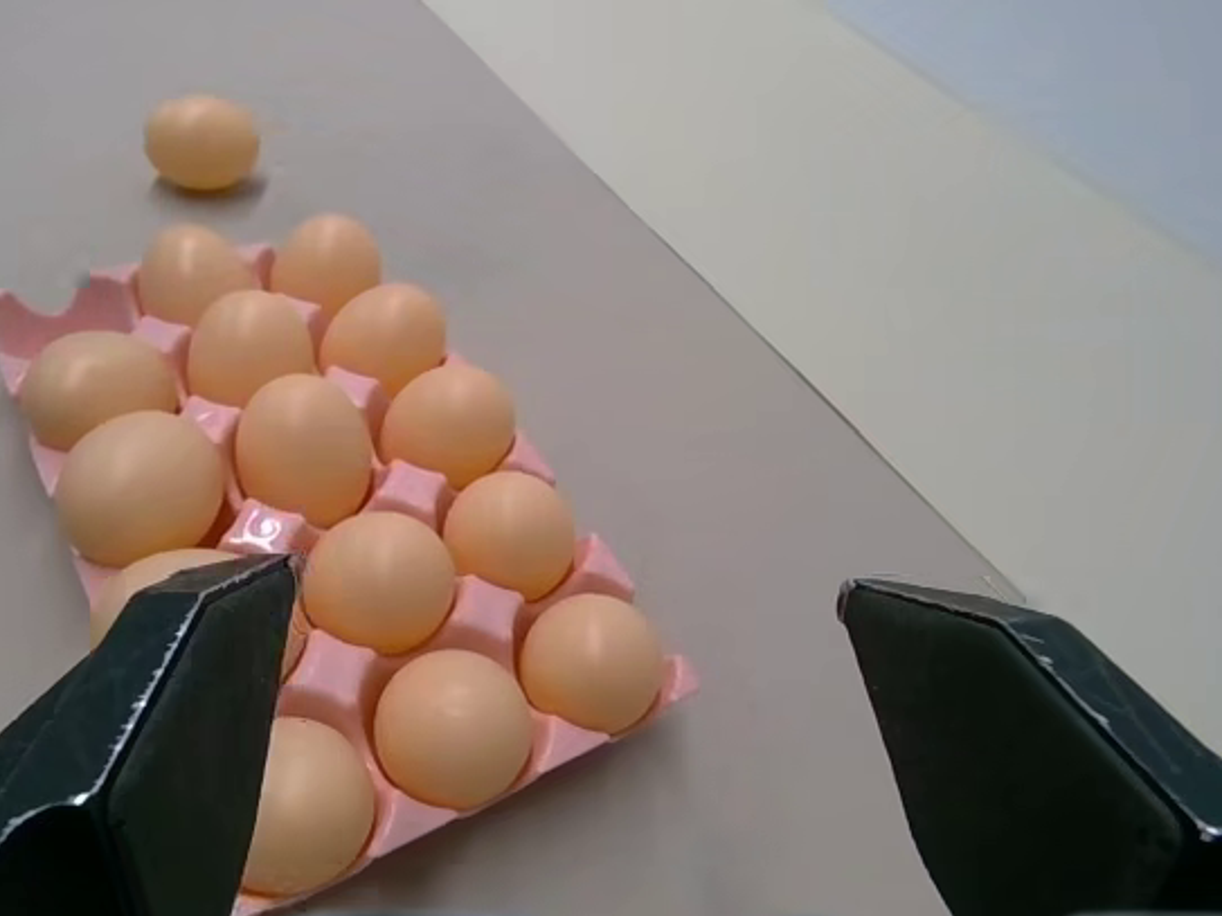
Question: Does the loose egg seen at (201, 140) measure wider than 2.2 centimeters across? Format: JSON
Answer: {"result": true}

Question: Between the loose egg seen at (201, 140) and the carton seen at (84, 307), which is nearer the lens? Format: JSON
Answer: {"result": "carton"}

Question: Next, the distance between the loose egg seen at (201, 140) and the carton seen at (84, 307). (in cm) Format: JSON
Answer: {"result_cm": 11.9}

